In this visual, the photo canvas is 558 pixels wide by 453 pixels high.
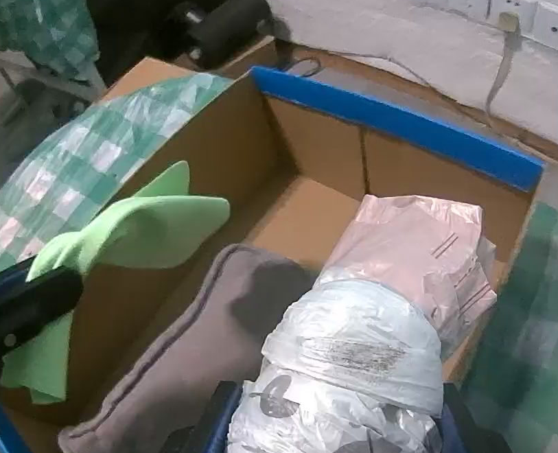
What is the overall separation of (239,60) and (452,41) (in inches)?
19.47

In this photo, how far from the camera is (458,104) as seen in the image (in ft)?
2.860

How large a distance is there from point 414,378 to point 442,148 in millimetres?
190

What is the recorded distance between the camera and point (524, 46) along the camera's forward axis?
2.135ft

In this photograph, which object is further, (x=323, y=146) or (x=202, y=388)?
(x=323, y=146)

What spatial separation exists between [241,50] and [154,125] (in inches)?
24.29

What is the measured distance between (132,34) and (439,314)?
1.012 metres

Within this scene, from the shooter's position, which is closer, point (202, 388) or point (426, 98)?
point (202, 388)

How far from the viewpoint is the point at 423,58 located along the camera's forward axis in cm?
85.4

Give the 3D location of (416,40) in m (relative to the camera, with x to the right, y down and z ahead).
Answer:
(0.283, -0.414, 0.829)

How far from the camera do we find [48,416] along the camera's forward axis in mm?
257

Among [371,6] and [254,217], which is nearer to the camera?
[254,217]

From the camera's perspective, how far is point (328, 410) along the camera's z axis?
81 mm

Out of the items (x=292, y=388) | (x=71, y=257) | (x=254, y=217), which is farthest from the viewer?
(x=254, y=217)

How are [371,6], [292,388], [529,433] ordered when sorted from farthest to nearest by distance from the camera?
[371,6] → [529,433] → [292,388]

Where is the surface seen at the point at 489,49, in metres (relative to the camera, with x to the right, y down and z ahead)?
(0.396, -0.367, 0.713)

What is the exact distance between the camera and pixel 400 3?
2.562ft

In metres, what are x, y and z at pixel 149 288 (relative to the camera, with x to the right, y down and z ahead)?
(-0.101, 0.045, 0.317)

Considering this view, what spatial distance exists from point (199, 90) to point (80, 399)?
347 millimetres

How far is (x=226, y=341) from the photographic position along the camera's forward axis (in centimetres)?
26.7

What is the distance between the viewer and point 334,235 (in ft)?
1.110

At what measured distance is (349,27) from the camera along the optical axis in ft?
3.047

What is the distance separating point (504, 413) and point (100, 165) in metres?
0.468
